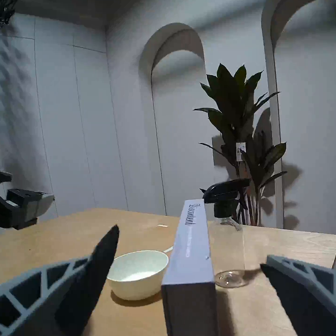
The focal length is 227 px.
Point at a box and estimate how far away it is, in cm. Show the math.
Position in the image: (193, 284)
Edges: (164, 315), (217, 311)
Size in pixels = sqrt((217 - 164)^2 + (315 - 311)^2) = 53 px
Real size ≈ 3.1 cm
Depth = focal length * real size / size in pixels = 227 * 3.1 / 53 = 13.3 cm
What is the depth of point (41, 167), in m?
1.900
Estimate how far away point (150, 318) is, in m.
0.328
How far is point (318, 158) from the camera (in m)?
1.570
